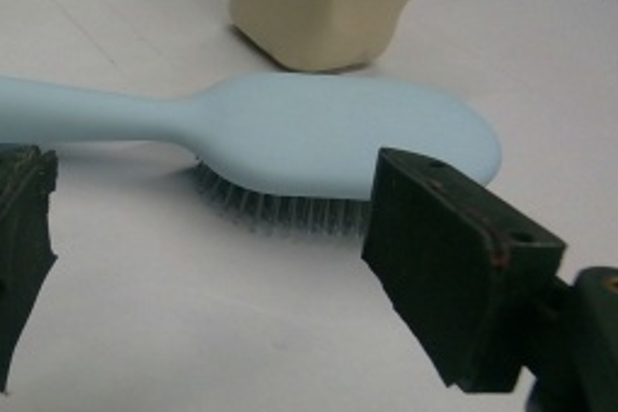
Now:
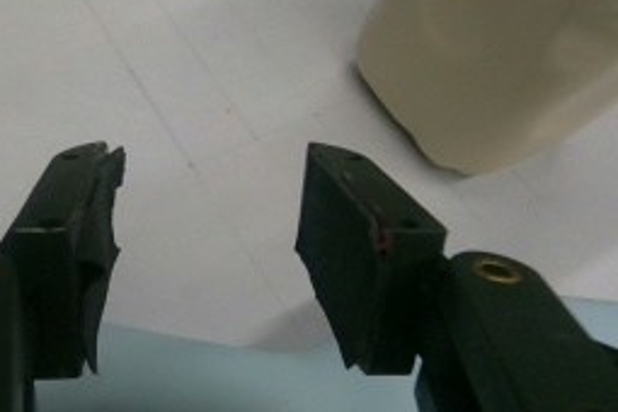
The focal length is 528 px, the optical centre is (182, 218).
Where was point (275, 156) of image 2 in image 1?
[172, 61]
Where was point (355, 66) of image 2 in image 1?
[231, 25]
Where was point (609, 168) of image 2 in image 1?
[412, 82]
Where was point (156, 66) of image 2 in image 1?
[89, 18]
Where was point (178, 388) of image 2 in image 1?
[91, 107]
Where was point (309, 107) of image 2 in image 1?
[198, 42]
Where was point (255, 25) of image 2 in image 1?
[161, 5]
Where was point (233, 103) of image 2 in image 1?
[144, 36]
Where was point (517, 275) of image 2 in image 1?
on the gripper
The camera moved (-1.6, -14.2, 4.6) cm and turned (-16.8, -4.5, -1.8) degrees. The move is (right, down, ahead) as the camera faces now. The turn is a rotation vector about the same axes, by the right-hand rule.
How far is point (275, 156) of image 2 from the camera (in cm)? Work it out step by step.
Match in image 1: (172, 61)
Lens distortion: small
With the camera's turn undone = (172, 61) rotated by (16.8, 4.5, 1.8) degrees = (224, -130)
Shift in y = -130 - 156 = -286 px
Pixels from centre = -130 - 218 = -348 px
Depth = (focal length * move down - pixels from centre * move ahead) / shift = (528 * (-14.2) - (-348) * 4.6) / (-286) = (-7497.6 - (-1600.8)) / (-286) = -5896.8 / (-286) = 20.6 cm
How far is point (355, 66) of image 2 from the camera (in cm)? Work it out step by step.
Match in image 1: (231, 25)
Lens distortion: small
With the camera's turn undone = (231, 25) rotated by (16.8, 4.5, 1.8) degrees = (296, -179)
Shift in y = -179 - 66 = -245 px
Pixels from centre = -179 - 218 = -397 px
Depth = (focal length * move down - pixels from centre * move ahead) / shift = (528 * (-14.2) - (-397) * 4.6) / (-245) = (-7497.6 - (-1826.2)) / (-245) = -5671.4 / (-245) = 23.1 cm
